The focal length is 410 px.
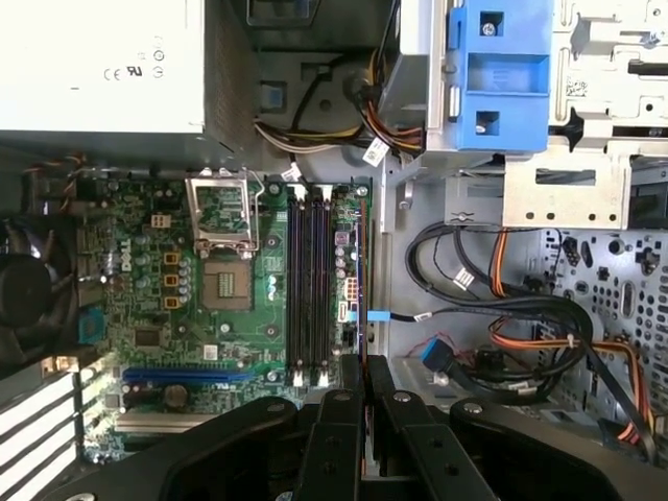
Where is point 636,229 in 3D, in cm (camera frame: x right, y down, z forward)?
(16.8, -1.5, 22.8)

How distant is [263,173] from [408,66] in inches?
6.83

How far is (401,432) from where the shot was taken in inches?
3.72

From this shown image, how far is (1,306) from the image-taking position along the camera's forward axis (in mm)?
228

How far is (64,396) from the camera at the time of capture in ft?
1.10

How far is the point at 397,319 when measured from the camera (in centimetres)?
34.7

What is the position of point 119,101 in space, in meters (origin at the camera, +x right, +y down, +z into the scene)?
(-0.102, -0.073, 0.193)

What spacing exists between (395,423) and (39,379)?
318 millimetres

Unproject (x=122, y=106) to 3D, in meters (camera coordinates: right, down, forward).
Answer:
(-0.101, -0.070, 0.194)

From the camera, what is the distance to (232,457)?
95 millimetres

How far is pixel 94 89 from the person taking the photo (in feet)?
0.63

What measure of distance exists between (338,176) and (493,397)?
8.06 inches

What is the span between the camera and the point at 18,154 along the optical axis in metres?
0.25

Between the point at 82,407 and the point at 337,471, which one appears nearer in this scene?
the point at 337,471

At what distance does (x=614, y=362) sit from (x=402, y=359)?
0.16m

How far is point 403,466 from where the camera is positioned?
3.62 inches

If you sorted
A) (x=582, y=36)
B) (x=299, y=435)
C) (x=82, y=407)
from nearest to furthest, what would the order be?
(x=299, y=435) < (x=582, y=36) < (x=82, y=407)

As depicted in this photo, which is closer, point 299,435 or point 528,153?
point 299,435

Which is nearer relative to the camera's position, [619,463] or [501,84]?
[619,463]

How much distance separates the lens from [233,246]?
33.6cm

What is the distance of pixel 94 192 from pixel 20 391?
0.513 feet

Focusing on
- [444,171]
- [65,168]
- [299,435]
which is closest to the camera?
[299,435]

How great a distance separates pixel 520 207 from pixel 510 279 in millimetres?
186
